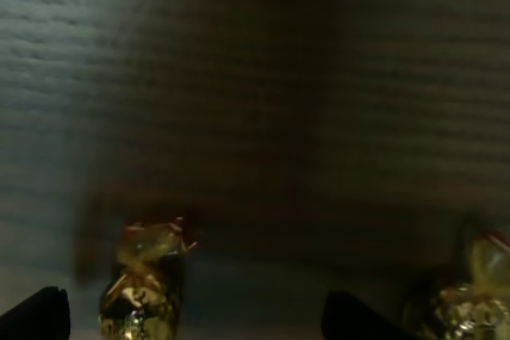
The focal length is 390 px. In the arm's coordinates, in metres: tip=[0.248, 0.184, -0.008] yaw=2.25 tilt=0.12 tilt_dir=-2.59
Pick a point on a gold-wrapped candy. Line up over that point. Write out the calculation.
Gold-wrapped candy: pixel (140, 301)
Spot straight below the gripper: (201, 276)
Error right in the picture ≈ -0.015 m
Error up in the picture ≈ 0.003 m
Picture right, in the arm's axes = (cos(yaw), sin(yaw)) = (cos(2.25), sin(2.25)) = (-0.628, 0.778)
Picture up, in the arm's axes = (-sin(yaw), cos(yaw)) = (-0.778, -0.628)
Move = error right × picture right + error up × picture up = -0.015 × (-0.628, 0.778) + 0.003 × (-0.778, -0.628) = (0.007, -0.014) m
New position = tip + move = (0.248, 0.184) + (0.007, -0.014) = (0.255, 0.170) m
Distance to move = √(0.007² + (-0.014)²) = 0.016 m
Lined up before the move (within 0.02 m)? 0.016 < 0.02, so yes
